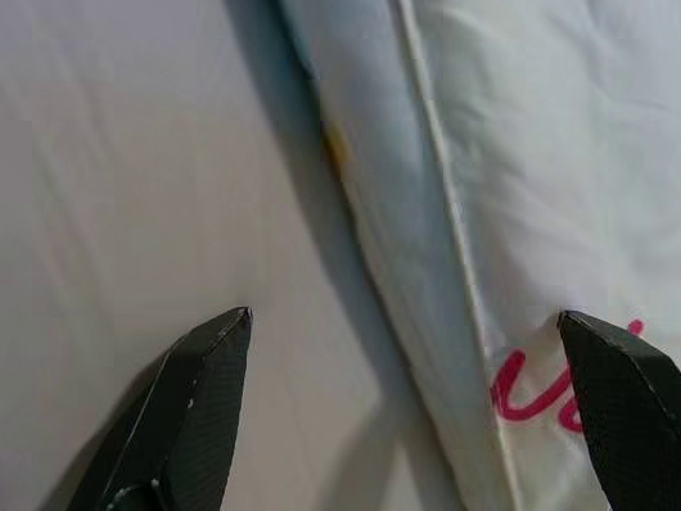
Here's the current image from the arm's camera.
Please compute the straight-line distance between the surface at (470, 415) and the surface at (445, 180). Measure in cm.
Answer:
Around 6.1 cm.
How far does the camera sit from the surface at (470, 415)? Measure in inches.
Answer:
The surface at (470, 415) sits about 5.1 in away.
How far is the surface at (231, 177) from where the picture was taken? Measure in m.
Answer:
Somewhere near 0.110 m.
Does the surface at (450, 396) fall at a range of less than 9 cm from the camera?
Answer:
No.
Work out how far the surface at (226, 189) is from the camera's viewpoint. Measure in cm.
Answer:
Maybe 10.9 cm.
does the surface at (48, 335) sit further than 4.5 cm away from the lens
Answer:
Yes.
